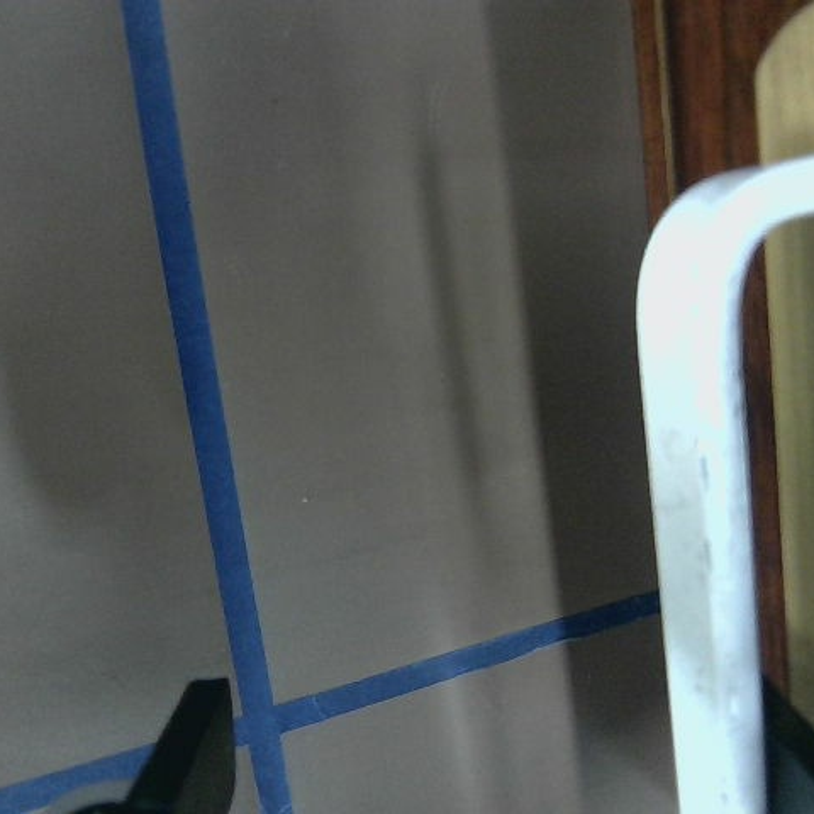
How big a vertical shift, in the gripper's frame, aims the gripper at the white handle at [702, 241]? -> Up by 3.4 inches.
How far should the hand move laterally to line up with the white handle at [702, 241]? -> Right by 1.3 inches.
